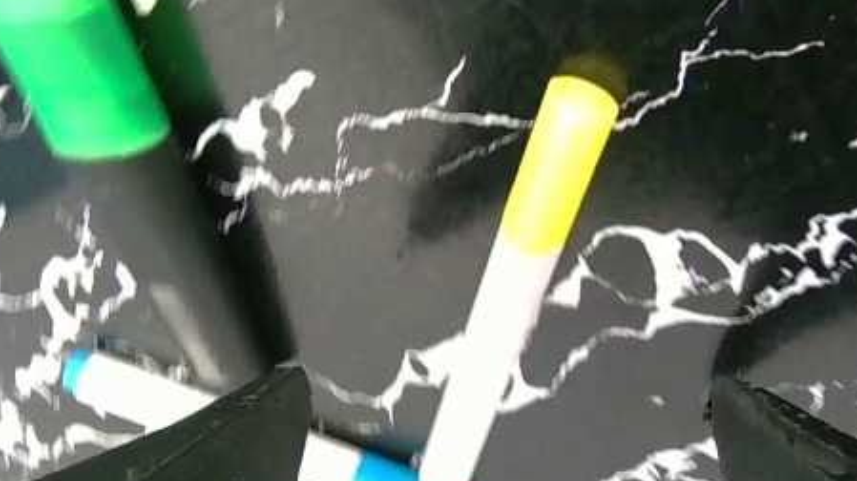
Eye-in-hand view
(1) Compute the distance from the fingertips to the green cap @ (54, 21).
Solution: 107 mm
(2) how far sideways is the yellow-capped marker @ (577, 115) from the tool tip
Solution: right: 11 mm
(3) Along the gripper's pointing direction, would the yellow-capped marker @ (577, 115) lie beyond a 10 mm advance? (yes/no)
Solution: yes
